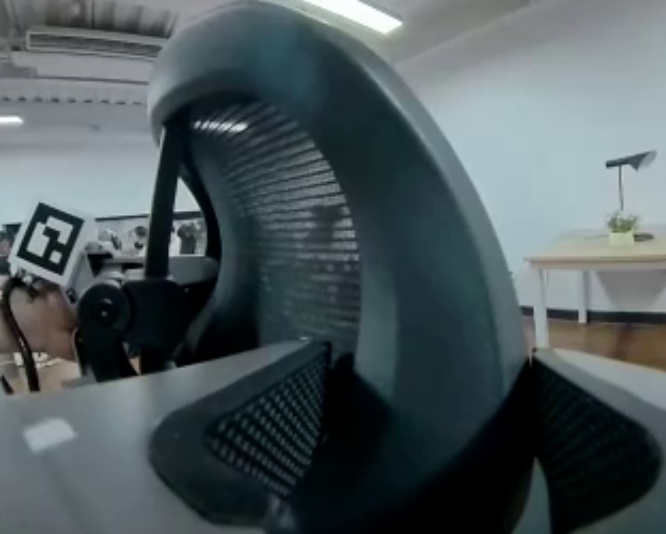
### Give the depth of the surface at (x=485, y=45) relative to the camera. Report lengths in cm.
The distance between the lens and the surface at (x=485, y=45) is 210 cm.

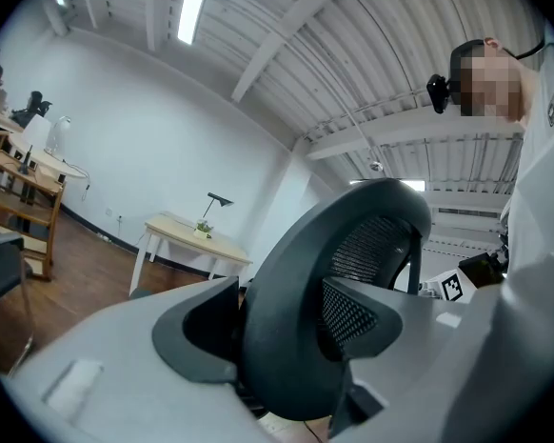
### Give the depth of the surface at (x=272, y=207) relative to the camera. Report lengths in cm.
The distance between the lens and the surface at (x=272, y=207) is 228 cm.

